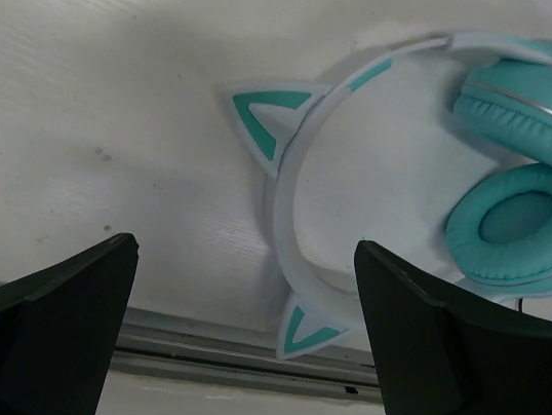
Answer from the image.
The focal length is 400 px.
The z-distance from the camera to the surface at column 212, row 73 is 197 millimetres.
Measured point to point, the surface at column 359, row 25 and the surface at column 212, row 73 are 82 millimetres apart.
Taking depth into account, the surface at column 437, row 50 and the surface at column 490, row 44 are 43 millimetres apart.
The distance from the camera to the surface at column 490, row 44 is 192 millimetres.
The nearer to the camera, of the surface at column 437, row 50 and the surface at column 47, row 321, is the surface at column 47, row 321.
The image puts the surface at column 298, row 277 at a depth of 240 millimetres.
